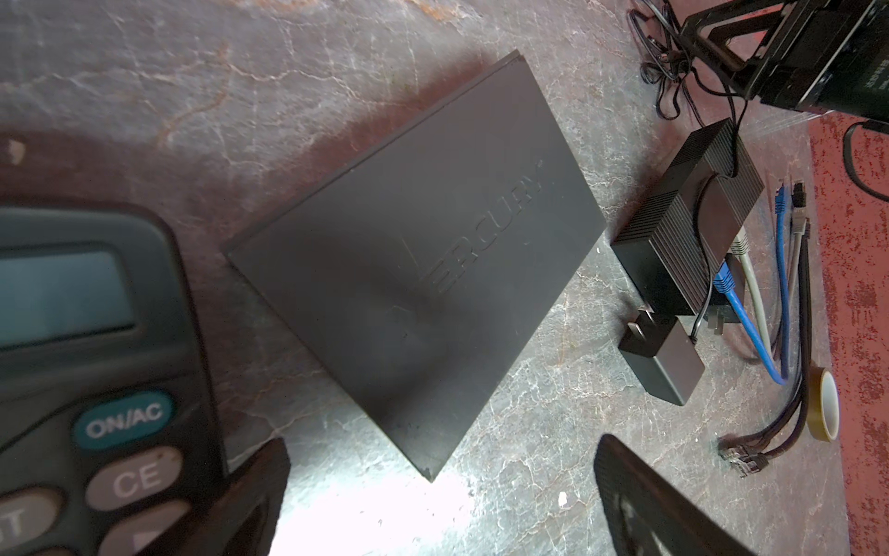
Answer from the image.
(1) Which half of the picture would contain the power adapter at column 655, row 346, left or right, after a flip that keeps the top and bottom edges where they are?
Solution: left
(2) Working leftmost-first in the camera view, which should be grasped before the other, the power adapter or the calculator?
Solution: the calculator
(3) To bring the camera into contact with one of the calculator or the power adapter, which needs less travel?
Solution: the calculator
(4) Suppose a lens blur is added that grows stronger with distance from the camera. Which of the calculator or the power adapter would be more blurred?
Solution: the power adapter
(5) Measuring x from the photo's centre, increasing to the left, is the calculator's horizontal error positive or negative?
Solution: positive
